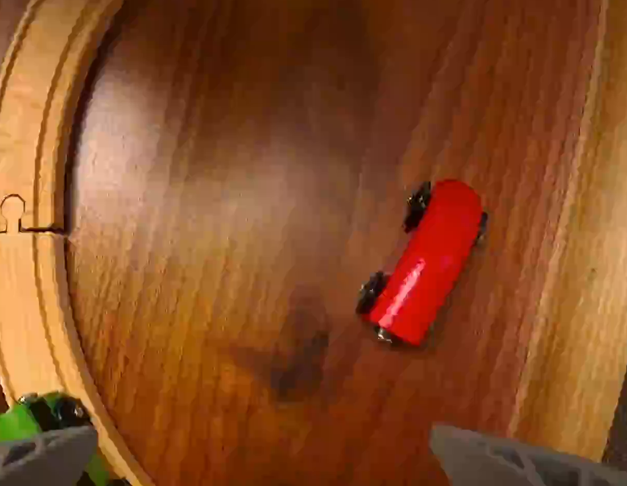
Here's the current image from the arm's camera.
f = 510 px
(1) Between the track @ (23, 143) and the red car @ (424, 261), what's the distance? Reply in plain English.
Solution: About 0.183 metres apart.
(2) Given the red car @ (424, 261) and the track @ (23, 143), return the one farther from the camera. Reply in plain English.
Solution: The more distant is the track.
(3) depth from camera for point (526, 410)
Reply in plain English.
Solution: I'd estimate 0.215 metres.
(4) is point (358, 60) closer than 0.1 metres to the camera
Solution: No.
(5) how far away is point (603, 46) from the camera in this shot
Reply in plain English.
Solution: Roughly 0.231 metres from the viewpoint.
(6) Please compute the straight-line distance between point (523, 35) and point (270, 382). Reply in plain English.
Solution: About 0.193 metres.
(7) what depth is point (75, 177) at
Reply in plain English.
Solution: 0.227 metres.
